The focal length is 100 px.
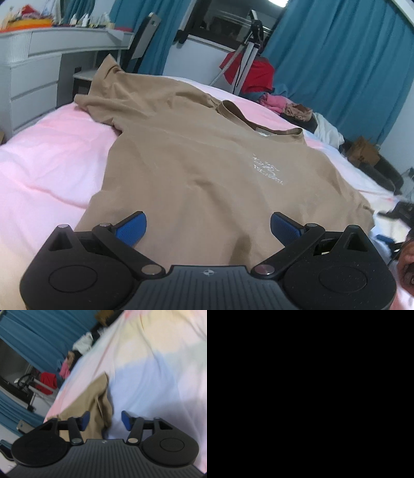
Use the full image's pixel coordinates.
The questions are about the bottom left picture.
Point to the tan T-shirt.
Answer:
(99,403)

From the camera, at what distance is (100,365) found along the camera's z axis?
1.071 ft

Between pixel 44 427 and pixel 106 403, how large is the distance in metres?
0.130

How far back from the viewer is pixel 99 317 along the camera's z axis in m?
1.149

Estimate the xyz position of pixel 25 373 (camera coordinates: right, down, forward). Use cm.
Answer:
(-142.2, -30.1, 125.8)

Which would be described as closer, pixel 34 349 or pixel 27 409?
pixel 34 349

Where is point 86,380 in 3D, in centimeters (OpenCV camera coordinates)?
(-6.8, -3.6, 34.2)

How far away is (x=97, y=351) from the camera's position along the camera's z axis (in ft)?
1.320

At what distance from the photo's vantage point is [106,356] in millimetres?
329

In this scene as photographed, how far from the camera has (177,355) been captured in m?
0.133

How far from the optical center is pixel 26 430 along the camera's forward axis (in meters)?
0.964

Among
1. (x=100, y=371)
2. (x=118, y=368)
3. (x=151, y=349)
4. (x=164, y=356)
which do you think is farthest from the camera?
(x=100, y=371)

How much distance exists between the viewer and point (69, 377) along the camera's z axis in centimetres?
49.0

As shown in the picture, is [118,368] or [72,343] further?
[72,343]

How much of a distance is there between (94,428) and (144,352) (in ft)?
0.652

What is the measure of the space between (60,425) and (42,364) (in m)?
1.509

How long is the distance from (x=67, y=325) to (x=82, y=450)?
167.2cm

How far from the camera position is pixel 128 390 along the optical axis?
0.189 meters
